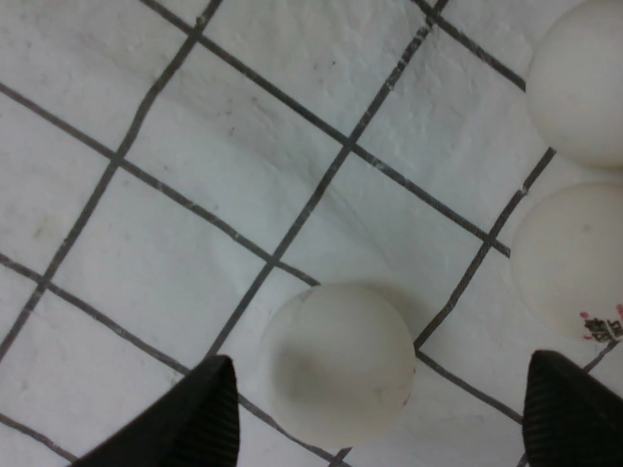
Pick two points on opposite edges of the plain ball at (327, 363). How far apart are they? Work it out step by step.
Actual size ≈ 4.3 cm
Endpoints: (259, 347), (413, 384)
Size in pixels = √((413 − 259)² + (384 − 347)²) = 158 px
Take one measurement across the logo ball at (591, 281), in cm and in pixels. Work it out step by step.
Actual size ≈ 3.9 cm
Endpoints: (581, 338), (611, 183)
Size in pixels = √((611 − 581)² + (338 − 183)²) = 158 px
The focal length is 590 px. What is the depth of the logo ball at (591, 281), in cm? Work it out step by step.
Distance from the camera = focal length × actual size ÷ size in pixels = 590 × 3.9 ÷ 158 = 14.6 cm
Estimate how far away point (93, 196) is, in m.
0.156
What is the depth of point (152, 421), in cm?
8.9
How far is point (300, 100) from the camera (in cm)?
15.7
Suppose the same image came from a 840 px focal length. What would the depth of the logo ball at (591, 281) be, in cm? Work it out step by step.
Distance from the camera = focal length × actual size ÷ size in pixels = 840 × 3.9 ÷ 158 = 20.7 cm
